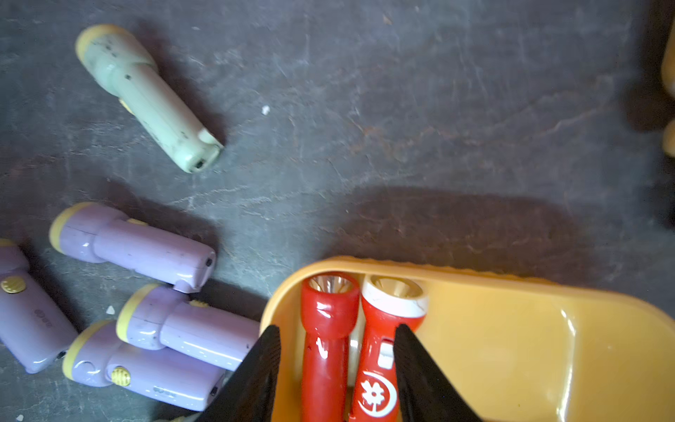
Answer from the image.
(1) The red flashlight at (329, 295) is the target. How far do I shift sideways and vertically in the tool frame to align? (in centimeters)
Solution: 0.4 cm to the left / 3.6 cm down.
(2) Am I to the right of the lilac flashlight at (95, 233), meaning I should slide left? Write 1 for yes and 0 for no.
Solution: 1
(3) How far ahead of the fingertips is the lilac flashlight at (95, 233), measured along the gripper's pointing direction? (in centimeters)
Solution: 9.7 cm.
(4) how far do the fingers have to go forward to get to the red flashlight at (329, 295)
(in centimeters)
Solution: 5.9 cm.
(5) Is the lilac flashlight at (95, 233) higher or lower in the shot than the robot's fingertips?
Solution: Higher.
